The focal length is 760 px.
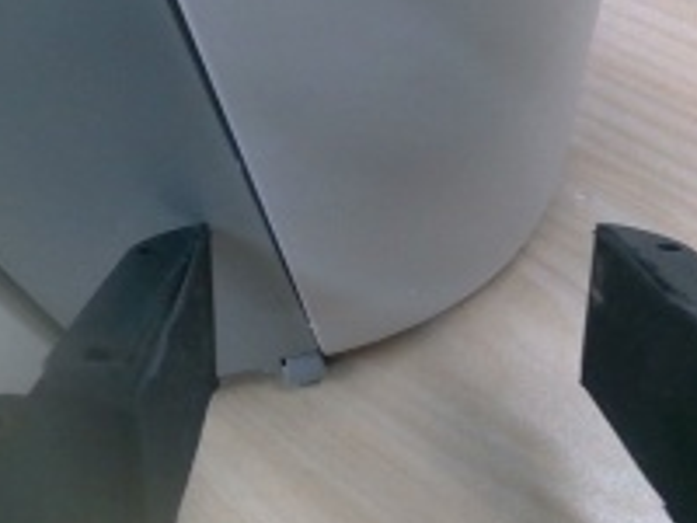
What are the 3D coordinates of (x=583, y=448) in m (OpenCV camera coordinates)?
(0.043, 0.034, 0.141)

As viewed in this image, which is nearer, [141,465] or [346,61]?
[141,465]

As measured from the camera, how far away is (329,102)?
100mm

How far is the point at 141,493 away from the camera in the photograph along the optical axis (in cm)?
7.0

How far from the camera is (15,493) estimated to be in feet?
0.19

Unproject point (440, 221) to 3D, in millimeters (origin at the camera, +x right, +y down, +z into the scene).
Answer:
(16, -7, 130)

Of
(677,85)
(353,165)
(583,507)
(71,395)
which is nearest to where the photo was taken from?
(71,395)

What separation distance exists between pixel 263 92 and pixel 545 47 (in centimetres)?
4.3

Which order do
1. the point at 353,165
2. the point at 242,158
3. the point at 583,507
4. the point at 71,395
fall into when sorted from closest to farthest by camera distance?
1. the point at 71,395
2. the point at 242,158
3. the point at 353,165
4. the point at 583,507

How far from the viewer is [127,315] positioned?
7.7 centimetres

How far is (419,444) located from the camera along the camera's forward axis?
14.5cm

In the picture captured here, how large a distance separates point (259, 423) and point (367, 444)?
22 mm

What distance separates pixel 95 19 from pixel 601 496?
0.12m

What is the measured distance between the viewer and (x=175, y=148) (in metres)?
0.08

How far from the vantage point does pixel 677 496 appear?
0.268ft

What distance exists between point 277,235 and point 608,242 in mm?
42

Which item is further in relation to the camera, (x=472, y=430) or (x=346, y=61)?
(x=472, y=430)

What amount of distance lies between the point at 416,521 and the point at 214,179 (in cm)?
8.0

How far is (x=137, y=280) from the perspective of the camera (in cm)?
8.3

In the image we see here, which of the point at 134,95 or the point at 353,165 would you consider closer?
the point at 134,95

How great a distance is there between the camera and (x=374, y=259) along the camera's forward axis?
131 millimetres

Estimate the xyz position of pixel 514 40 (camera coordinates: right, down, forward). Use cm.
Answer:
(2.3, -3.1, 10.7)
